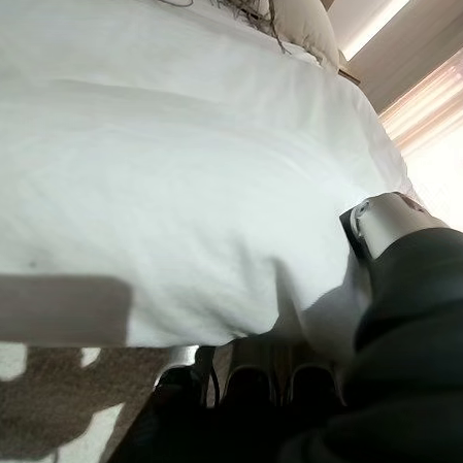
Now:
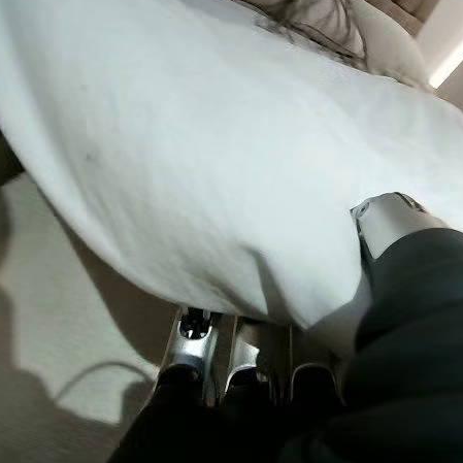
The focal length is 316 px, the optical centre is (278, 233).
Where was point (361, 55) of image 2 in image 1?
[268, 17]
